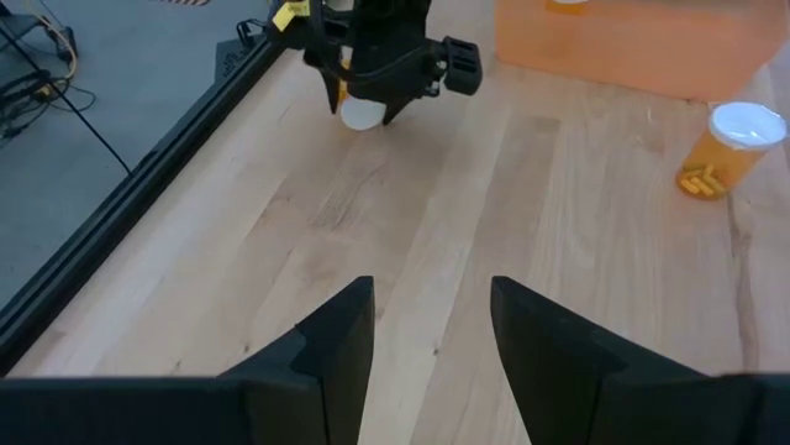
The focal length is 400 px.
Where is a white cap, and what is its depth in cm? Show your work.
Location: (361, 111)
Edges: (339, 109), (381, 120)
Size in pixels = √((381 − 339)² + (120 − 109)²) = 43 px
True size ≈ 4.2 cm
Distance from the camera = focal length × true size ÷ size in pixels = 400 × 4.2 ÷ 43 = 39.1 cm
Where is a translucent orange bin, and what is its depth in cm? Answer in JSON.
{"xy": [679, 48], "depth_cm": 35.5}
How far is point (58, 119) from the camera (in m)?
1.862
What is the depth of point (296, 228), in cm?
34.8
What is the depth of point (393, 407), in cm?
26.0
